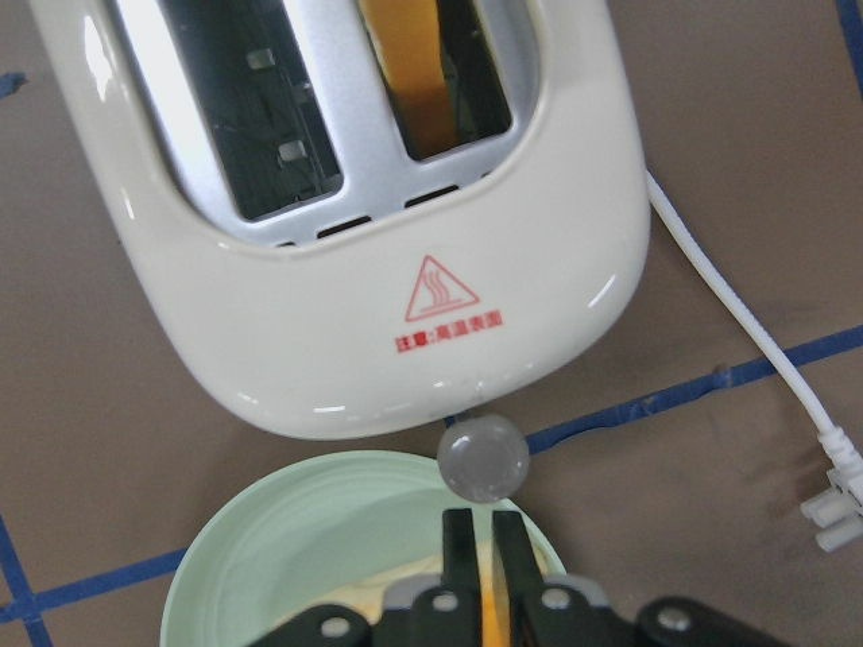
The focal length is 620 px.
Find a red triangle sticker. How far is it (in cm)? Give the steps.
Position in the image: (438, 293)
Opposite edges: (428, 257), (443, 311)
Size in pixels = sqrt((443 - 428)^2 + (311 - 257)^2) = 56 px
Physical size: about 1.3 cm
Distance = focal length * physical size / size in pixels = 620 * 1.3 / 56 = 14.4 cm
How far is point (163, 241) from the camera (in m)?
0.145
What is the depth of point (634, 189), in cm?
14.8
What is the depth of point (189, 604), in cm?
29.8
